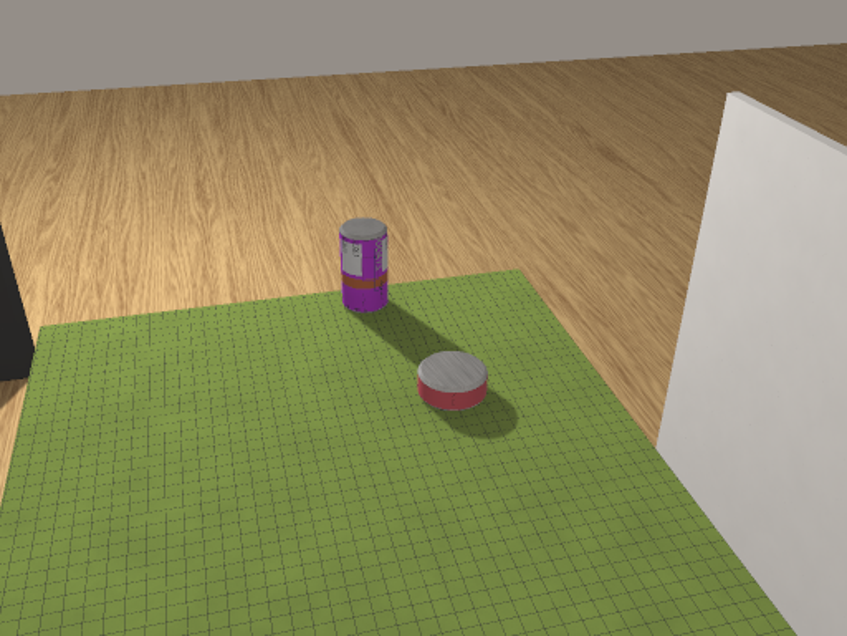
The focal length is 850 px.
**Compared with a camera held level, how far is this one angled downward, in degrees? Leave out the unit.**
32

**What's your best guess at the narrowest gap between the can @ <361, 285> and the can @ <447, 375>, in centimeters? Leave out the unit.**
16.8

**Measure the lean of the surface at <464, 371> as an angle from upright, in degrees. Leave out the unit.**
90

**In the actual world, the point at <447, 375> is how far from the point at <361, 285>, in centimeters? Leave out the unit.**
22.5

